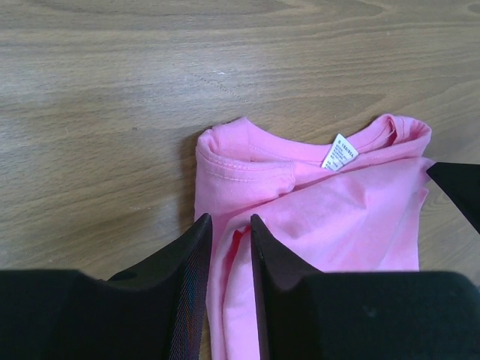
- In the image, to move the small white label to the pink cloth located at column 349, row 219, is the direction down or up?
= down
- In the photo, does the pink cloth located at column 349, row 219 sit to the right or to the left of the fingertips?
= right
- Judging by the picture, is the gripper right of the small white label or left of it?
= left
